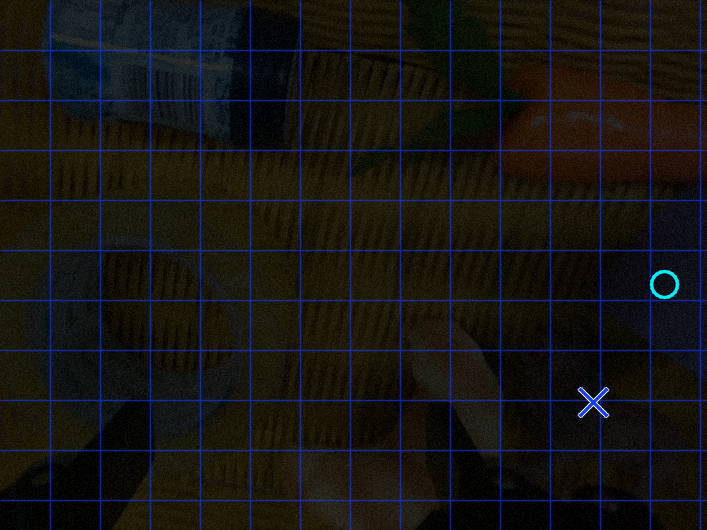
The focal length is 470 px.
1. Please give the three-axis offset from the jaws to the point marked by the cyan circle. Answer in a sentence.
The TCP reaches the point marked by the cyan circle after a tool-frame translation of 13.8 cm right, 4.3 cm up and 1.3 cm forward.
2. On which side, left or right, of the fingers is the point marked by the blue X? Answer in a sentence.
To reach the point marked by the blue X, the hand has to go right.
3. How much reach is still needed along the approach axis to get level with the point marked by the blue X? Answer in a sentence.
Along the tool axis, the point marked by the blue X sits beyond the tool tip by 2.6 cm.
